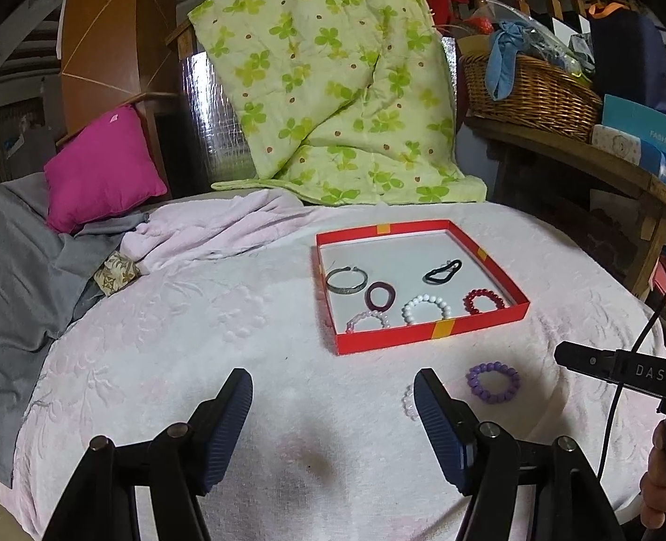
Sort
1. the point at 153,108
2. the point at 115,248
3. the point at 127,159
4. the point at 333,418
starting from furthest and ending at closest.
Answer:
the point at 153,108
the point at 127,159
the point at 115,248
the point at 333,418

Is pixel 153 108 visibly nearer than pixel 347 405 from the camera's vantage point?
No

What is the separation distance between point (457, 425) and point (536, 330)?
0.341m

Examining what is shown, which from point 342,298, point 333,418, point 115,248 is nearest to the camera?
point 333,418

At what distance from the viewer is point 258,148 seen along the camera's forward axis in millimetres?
888

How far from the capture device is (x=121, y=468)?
0.172ft

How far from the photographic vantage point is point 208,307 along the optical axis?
413mm

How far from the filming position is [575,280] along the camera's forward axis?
40.2cm

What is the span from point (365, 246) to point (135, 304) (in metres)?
0.452

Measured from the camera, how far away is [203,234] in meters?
0.591

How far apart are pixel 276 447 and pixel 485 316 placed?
0.916ft

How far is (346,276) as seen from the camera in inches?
17.51

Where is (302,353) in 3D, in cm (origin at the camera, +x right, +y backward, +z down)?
(-3.6, -32.9, 9.8)

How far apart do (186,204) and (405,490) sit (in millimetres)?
763

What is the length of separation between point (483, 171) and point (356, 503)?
1.274 metres

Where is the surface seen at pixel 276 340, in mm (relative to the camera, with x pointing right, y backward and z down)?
(-71, -349, 88)

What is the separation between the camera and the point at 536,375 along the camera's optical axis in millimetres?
253

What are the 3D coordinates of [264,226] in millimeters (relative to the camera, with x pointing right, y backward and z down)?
(-152, -624, -101)

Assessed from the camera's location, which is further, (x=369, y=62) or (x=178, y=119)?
(x=178, y=119)

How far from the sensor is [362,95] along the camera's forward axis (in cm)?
87.3

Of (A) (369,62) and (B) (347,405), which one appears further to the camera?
(A) (369,62)

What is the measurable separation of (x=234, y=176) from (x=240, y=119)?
0.231 m

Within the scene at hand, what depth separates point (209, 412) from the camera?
0.264ft
